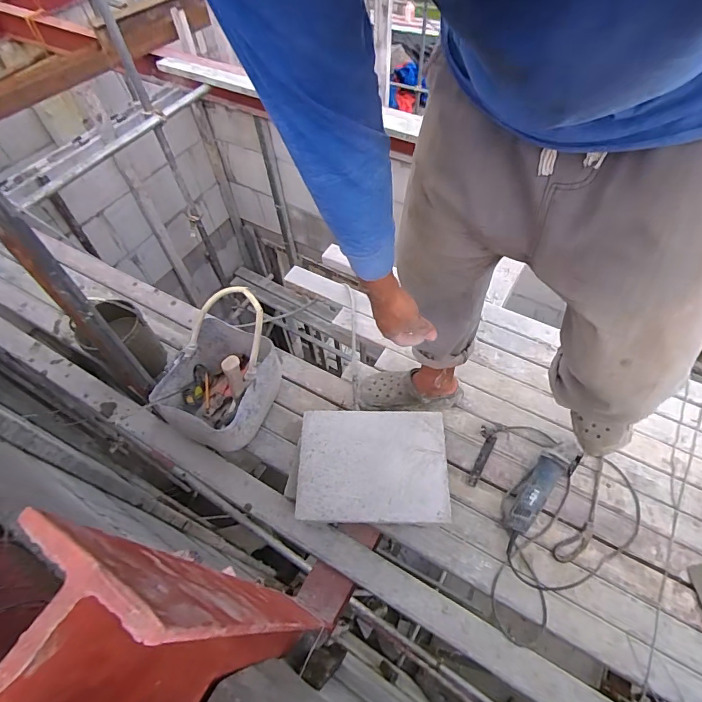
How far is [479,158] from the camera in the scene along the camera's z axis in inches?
21.71

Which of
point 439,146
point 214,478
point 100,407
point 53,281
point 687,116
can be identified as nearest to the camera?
point 687,116

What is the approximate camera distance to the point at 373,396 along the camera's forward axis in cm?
117.6

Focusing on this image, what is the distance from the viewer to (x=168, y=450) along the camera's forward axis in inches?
46.37

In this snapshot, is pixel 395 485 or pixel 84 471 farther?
pixel 84 471

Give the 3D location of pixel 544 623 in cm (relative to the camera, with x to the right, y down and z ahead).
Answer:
(42.4, 59.6, 91.2)

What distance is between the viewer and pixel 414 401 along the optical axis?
1162 millimetres

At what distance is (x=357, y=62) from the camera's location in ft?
1.161

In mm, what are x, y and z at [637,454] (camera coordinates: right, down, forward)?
(796, 287, 1159)

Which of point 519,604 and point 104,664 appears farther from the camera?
point 519,604

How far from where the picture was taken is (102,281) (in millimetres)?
1490

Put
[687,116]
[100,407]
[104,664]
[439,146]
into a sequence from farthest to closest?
[100,407] → [439,146] → [687,116] → [104,664]

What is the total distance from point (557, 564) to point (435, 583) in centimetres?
28.9

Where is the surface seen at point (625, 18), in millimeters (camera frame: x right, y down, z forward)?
(147, -178, 223)

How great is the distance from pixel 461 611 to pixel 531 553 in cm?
21.7

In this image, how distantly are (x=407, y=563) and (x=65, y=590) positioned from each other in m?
0.930

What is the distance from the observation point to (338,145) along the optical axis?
16.00 inches

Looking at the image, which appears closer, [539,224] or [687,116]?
[687,116]

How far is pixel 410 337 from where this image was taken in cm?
72.1

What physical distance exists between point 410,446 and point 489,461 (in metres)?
0.253

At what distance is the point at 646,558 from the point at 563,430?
0.335 metres

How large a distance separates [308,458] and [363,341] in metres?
0.467

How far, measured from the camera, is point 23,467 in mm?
1041
